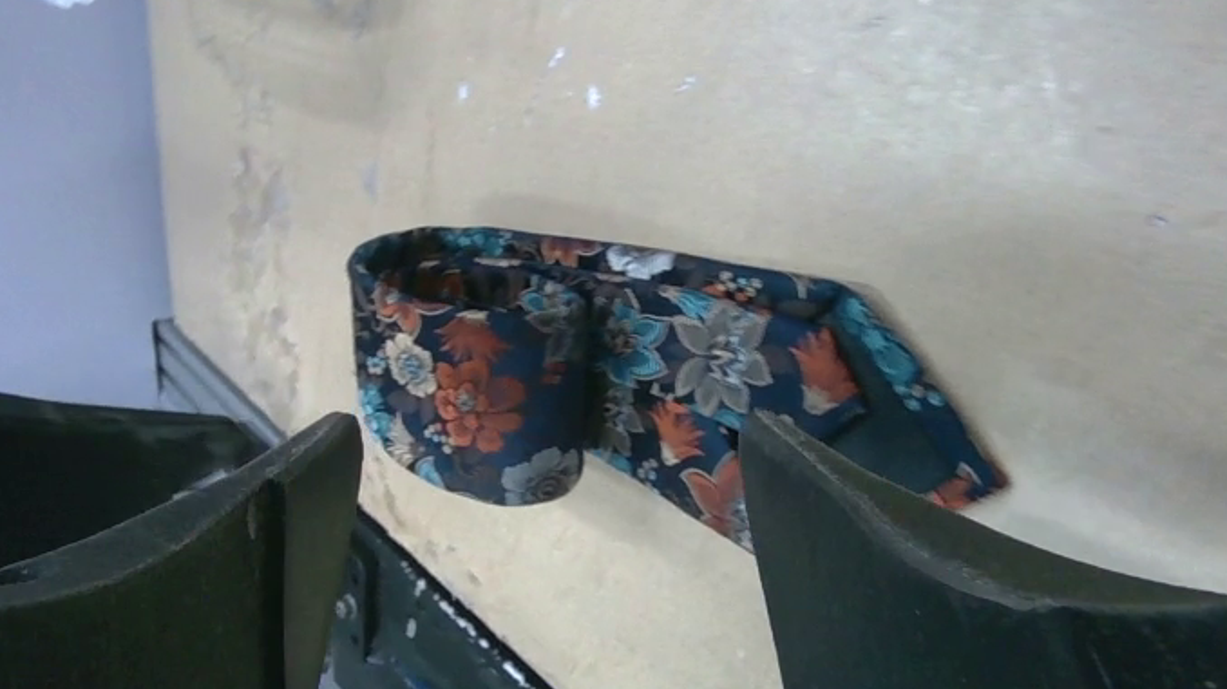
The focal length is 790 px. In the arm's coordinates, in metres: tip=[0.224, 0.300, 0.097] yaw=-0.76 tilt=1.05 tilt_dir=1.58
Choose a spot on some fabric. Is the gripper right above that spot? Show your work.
Fabric: pixel (556, 348)
Spot straight below the gripper: (777, 367)
Error right in the image ≈ -0.059 m
Error up in the image ≈ -0.003 m
Image right, in the arm's axes = (cos(yaw), sin(yaw)) = (cos(-0.76), sin(-0.76)) = (0.725, -0.689)
Image up, in the arm's axes = (-sin(yaw), cos(yaw)) = (0.689, 0.725)
Move = error right × image right + error up × image up = -0.059 × (0.725, -0.689) + (-0.003) × (0.689, 0.725) = (-0.045, 0.038) m
New position = tip + move = (0.224, 0.300) + (-0.045, 0.038) = (0.179, 0.338) m
Length of the move = √((-0.045)² + 0.038²) = 0.059 m
Lined up (within 0.02 m)? 0.059 ≥ 0.02, so no
